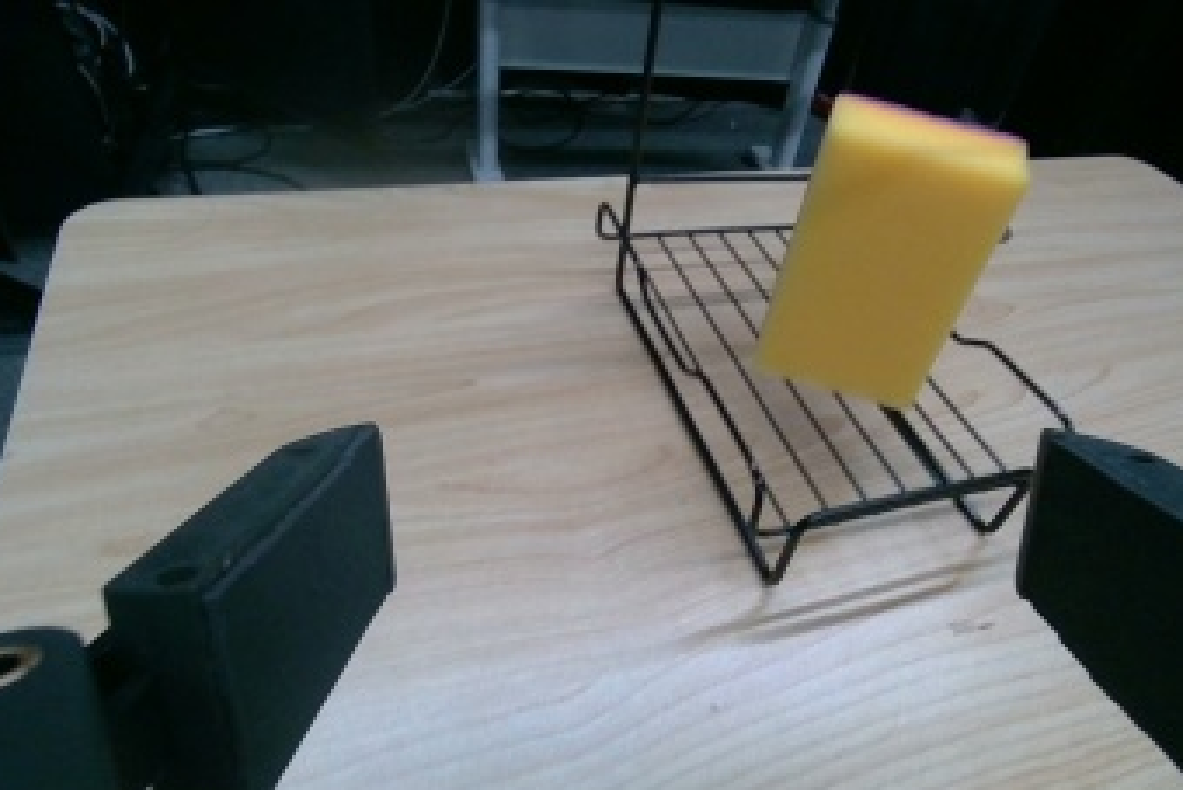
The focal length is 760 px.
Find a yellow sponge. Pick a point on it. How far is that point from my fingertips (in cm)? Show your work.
Where the fingertips would meet: at (702, 461), depth ≈ 11.2 cm
Yellow sponge: at (916, 182), depth ≈ 25.7 cm
Forward = object depth - fingertip depth = 25.7 - 11.2 = 14.5 cm
Right of the fingertips ≈ 8.7 cm
Down from the fingertips ≈ -8.7 cm
Straight-line distance = sqrt(forward^2 + right^2 + down^2) = sqrt(14.5^2 + 8.7^2 + (-8.7)^2) = 19.0 cm
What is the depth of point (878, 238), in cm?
27.2
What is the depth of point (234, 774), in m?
0.064
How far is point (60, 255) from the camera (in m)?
0.367
